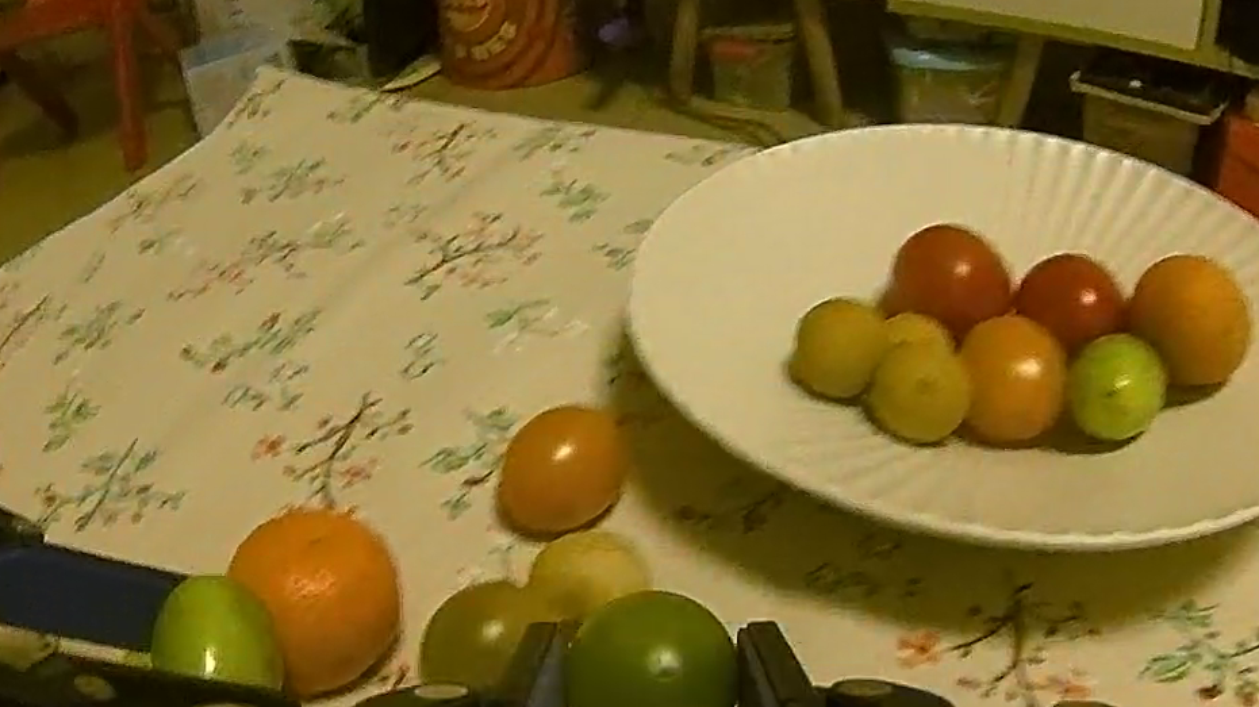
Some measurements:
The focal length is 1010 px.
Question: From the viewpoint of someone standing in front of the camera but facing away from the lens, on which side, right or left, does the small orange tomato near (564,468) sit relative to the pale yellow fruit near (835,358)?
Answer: left

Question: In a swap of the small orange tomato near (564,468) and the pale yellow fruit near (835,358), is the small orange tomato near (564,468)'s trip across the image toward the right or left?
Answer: right

